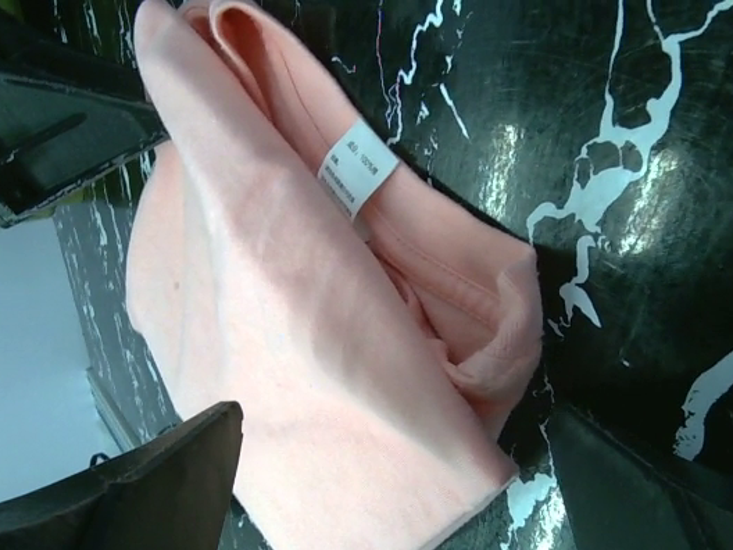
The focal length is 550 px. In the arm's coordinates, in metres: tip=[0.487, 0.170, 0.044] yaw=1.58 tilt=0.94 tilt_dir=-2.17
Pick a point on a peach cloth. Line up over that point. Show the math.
Peach cloth: at (378, 361)
Spot straight below the gripper: (394, 410)
Gap right in the picture ≈ -0.006 m
Gap up in the picture ≈ 0.013 m
Picture right, in the arm's axes = (cos(yaw), sin(yaw)) = (cos(1.58), sin(1.58)) = (-0.009, 1.000)
Picture up, in the arm's axes = (-sin(yaw), cos(yaw)) = (-1.000, -0.009)
Move = gap right * picture right + gap up * picture up = -0.006 * (-0.009, 1.000) + 0.013 * (-1.000, -0.009) = (-0.013, -0.006) m
Goal = tip + move = (0.487, 0.170) + (-0.013, -0.006) = (0.474, 0.164) m
Distance to move = sqrt((-0.013)^2 + (-0.006)^2) = 0.014 m
Lined up already (within 0.02 m)? 0.014 < 0.02, so yes
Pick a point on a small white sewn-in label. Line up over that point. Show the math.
Small white sewn-in label: at (357, 165)
Spot straight below the gripper: (394, 410)
Gap right in the picture ≈ -0.047 m
Gap up in the picture ≈ 0.059 m
Picture right, in the arm's axes = (cos(yaw), sin(yaw)) = (cos(1.58), sin(1.58)) = (-0.009, 1.000)
Picture up, in the arm's axes = (-sin(yaw), cos(yaw)) = (-1.000, -0.009)
Move = gap right * picture right + gap up * picture up = -0.047 * (-0.009, 1.000) + 0.059 * (-1.000, -0.009) = (-0.059, -0.048) m
Goal = tip + move = (0.487, 0.170) + (-0.059, -0.048) = (0.428, 0.122) m
Distance to move = sqrt((-0.059)^2 + (-0.048)^2) = 0.076 m
Lined up already (within 0.02 m)? 0.076 >= 0.02, so no
